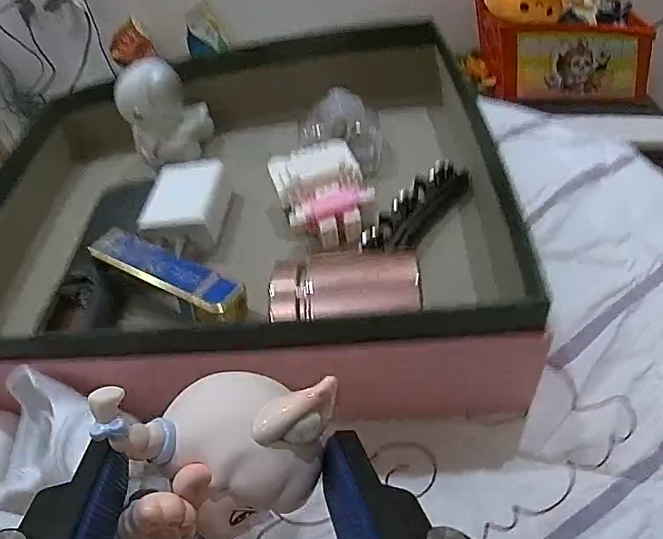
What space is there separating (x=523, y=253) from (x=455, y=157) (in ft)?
0.43

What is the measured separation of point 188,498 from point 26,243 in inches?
10.46

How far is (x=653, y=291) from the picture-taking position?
20.6 cm

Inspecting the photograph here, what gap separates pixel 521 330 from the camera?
150 millimetres

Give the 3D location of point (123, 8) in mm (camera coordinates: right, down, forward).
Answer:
(-436, -604, 1008)

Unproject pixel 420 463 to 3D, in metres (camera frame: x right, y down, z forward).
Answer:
(0.034, 0.067, 0.175)

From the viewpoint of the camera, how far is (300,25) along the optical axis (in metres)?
1.05

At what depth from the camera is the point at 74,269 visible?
0.832 ft

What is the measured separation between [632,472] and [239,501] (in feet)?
0.47

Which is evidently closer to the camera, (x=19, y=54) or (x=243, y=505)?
(x=243, y=505)

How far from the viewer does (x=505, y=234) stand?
192mm

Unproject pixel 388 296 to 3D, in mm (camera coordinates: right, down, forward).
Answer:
(19, 8, 170)

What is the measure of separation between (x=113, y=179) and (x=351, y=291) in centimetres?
23.5

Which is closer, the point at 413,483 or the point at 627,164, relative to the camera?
the point at 413,483

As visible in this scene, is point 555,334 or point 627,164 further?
point 627,164

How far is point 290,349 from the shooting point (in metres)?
0.16

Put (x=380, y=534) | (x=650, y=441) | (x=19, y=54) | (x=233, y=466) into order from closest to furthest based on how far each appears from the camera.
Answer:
(x=380, y=534), (x=233, y=466), (x=650, y=441), (x=19, y=54)

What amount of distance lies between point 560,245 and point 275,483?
18.6cm

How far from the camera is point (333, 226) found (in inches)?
9.48

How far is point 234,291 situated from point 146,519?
5.35 inches

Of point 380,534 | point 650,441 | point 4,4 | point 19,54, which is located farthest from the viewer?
point 19,54

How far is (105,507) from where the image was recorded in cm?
8.4

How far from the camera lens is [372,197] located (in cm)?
24.8
